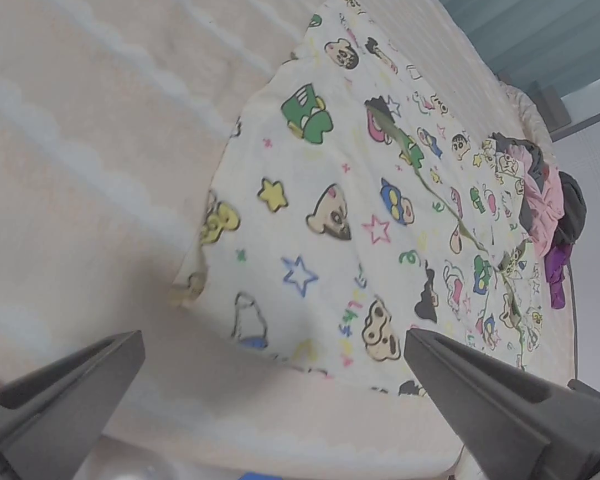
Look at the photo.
Query: The spot at <399, 365> nearer to the lens than the spot at <362, 19>? Answer yes or no.
Result: Yes
Query: The spot at <481, 46> — depth?
Result: About 117.9 centimetres
Query: What's the camera's distance to the spot at <87, 172>?
Result: About 11.2 centimetres
Query: distance camera the spot at <292, 298>
Result: About 16.3 centimetres
Query: What's the camera's distance to the spot at <347, 73>?
Result: About 26.4 centimetres
Query: Q: distance between the spot at <347, 73> and the spot at <362, 19>?
Result: About 15.7 centimetres
Query: the depth at the spot at <146, 386>?
Result: About 11.2 centimetres
